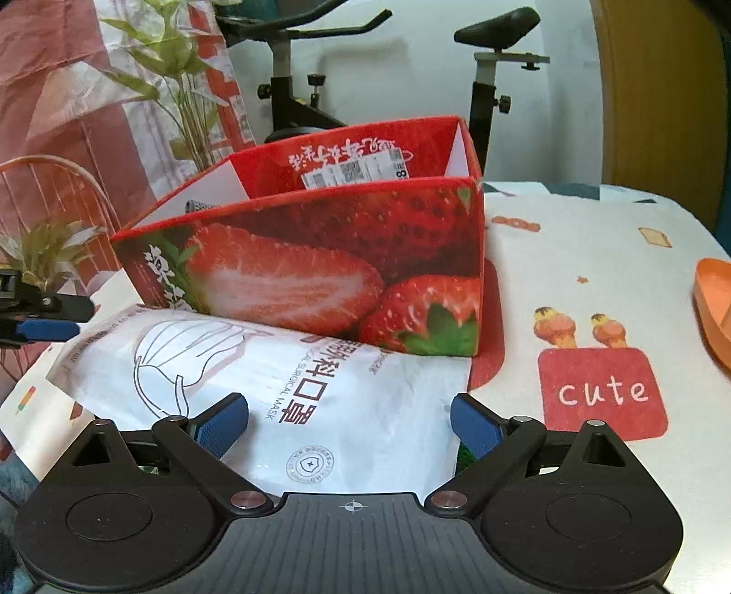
If you measured from the camera, would pixel <97, 226> or pixel <607, 198> be closer?
1. pixel <607, 198>
2. pixel <97, 226>
Answer:
1
If you measured from the camera, would pixel <149, 261> or pixel <568, 192> be closer?
1. pixel <568, 192>
2. pixel <149, 261>
Answer:
2
If you measured from the camera, would pixel <431, 51> or pixel <81, 299> be closer?
1. pixel <81, 299>
2. pixel <431, 51>
Answer:
1
how about pixel <269, 565>, is it farther than 8.5 cm from the camera
1. No
2. Yes
Answer:
1
